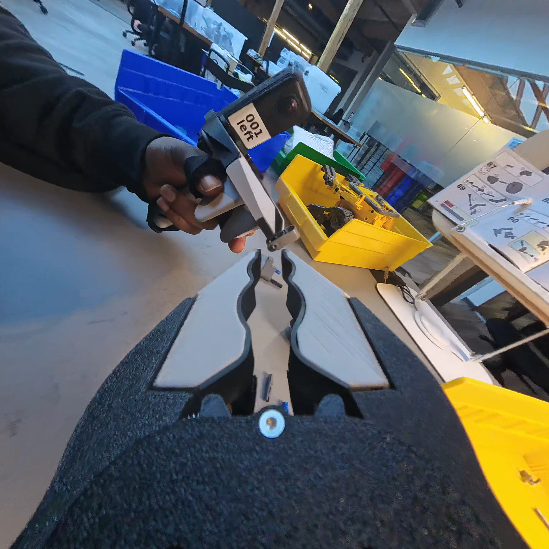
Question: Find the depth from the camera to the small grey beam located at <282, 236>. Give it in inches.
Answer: ~6.0 in

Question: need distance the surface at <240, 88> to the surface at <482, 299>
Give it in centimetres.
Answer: ~374.9 cm

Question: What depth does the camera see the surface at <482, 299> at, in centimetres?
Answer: ~304.9 cm

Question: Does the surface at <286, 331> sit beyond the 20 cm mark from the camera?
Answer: Yes

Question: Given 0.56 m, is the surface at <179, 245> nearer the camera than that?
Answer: Yes

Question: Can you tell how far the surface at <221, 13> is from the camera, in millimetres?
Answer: ~4712 mm

